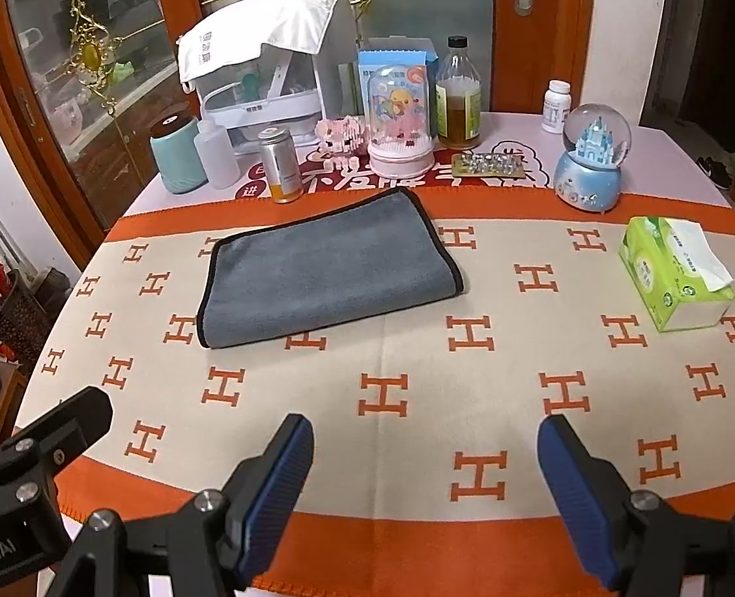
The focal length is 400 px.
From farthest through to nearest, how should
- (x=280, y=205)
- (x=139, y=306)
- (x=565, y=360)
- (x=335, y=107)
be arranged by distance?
1. (x=335, y=107)
2. (x=280, y=205)
3. (x=139, y=306)
4. (x=565, y=360)

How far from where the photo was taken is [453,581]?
24.8 cm

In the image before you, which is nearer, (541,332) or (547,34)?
(541,332)

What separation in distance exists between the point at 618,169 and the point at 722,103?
2.859 metres

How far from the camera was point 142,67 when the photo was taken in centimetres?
76.8

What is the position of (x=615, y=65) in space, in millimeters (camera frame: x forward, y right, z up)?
(603, 489, 497)

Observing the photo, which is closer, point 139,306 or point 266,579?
point 266,579

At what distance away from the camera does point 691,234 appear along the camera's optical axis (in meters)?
0.356

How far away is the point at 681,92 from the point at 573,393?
3.554m

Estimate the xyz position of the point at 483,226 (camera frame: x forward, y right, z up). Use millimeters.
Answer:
(502, 151, 96)

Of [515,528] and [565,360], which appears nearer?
[515,528]

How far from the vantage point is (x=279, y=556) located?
280 mm

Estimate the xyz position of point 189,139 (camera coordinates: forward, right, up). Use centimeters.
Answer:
(62.4, -32.6, 28.1)

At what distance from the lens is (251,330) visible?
41.9 centimetres

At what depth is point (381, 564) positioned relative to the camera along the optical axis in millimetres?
267

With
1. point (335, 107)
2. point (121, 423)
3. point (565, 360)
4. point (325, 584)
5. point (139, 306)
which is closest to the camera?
point (325, 584)

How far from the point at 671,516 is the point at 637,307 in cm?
40.4

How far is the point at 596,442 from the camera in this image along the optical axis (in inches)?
11.72

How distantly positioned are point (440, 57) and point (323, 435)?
2.354ft

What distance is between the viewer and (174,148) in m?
0.620

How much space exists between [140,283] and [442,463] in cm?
49.3

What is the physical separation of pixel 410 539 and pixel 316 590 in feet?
0.297

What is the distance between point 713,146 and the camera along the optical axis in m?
1.936
